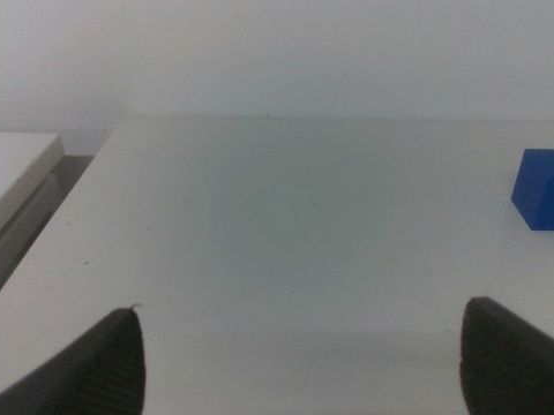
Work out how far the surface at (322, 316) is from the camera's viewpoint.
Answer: Estimated at 34.2 centimeters.
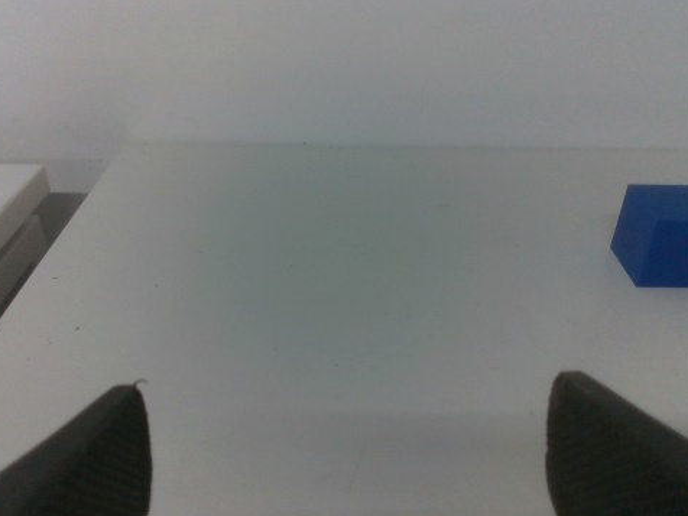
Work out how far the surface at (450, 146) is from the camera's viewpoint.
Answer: Estimated at 61.8 centimeters.
